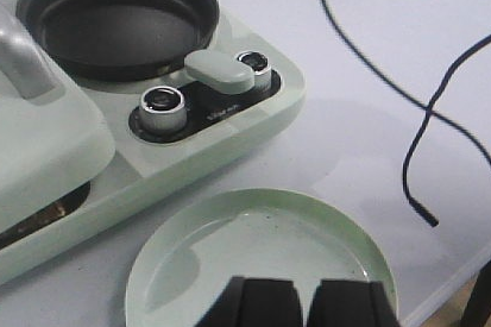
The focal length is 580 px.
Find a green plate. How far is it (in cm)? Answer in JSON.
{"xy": [255, 233], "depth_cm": 45.0}
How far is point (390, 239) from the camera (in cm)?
47.0
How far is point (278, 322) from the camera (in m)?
0.098
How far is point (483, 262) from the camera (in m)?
0.466
